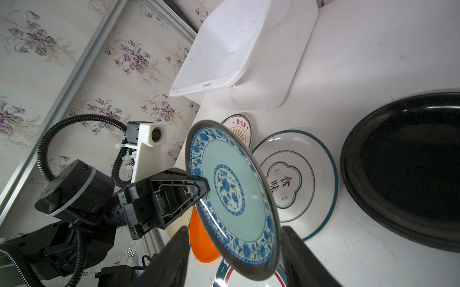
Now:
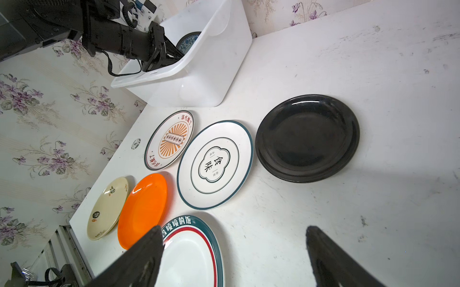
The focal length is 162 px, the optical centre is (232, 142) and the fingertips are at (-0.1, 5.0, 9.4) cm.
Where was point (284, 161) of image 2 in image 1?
[390, 201]
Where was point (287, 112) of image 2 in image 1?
[398, 122]
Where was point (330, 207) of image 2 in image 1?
out of view
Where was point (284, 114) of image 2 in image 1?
[392, 125]
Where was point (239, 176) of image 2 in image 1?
[319, 208]
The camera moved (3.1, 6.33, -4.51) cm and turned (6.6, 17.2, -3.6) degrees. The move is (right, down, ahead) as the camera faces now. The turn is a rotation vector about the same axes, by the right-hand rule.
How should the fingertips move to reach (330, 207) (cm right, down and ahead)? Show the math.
Same point in image 1: out of view, so can't triangulate
Depth by eye: about 20.5 cm
Right of the camera: about 12.4 cm
Down from the camera: about 7.8 cm
Offset = (right, down, depth) - fingertips = (12.4, 7.8, 20.5) - (-0.1, 5.0, 9.4) = (12.5, 2.8, 11.1) cm
If I closed now, would that point be between the fingertips? no
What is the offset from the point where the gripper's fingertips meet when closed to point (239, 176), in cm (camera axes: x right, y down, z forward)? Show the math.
Same point in image 1: (319, 208)
Lens distortion: small
Without the rotation = (319, 208) rotated by (-6.6, -17.2, 3.6) degrees = (262, 226)
Parallax in y = 226 - 176 = 50 px
Pixels from centre = 226 - 142 = 84 px
Depth = (focal length * move down - pixels from centre * move ahead) / parallax = (162 * 6.33 - 84 * (-4.51)) / 50 = (1025.46 - (-378.84)) / 50 = 1404.3 / 50 = 28.1 cm
Right of the camera: about 1.1 cm
Down from the camera: about 5.6 cm
Offset = (right, down, depth) - fingertips = (1.1, 5.6, 28.1) - (-0.1, 5.0, 9.4) = (1.2, 0.6, 18.7) cm
If I closed now, would that point be between the fingertips? no
